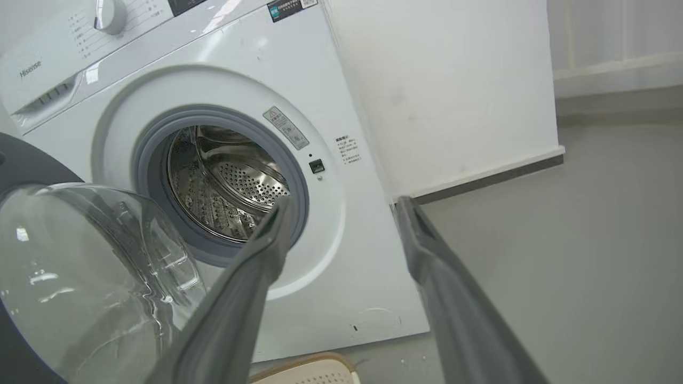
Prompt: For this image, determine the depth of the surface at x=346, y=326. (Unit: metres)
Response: The camera is 0.616 metres from the surface at x=346, y=326.

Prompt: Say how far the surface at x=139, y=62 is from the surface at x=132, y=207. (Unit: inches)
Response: Straight line: 8.8 inches.

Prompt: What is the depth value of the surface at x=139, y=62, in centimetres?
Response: Estimated at 40.0 centimetres.

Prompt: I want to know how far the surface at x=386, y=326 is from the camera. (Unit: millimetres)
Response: The depth is 609 millimetres.

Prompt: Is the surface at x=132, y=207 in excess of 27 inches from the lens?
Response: No

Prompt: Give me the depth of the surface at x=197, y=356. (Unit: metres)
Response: About 0.056 metres from the camera.

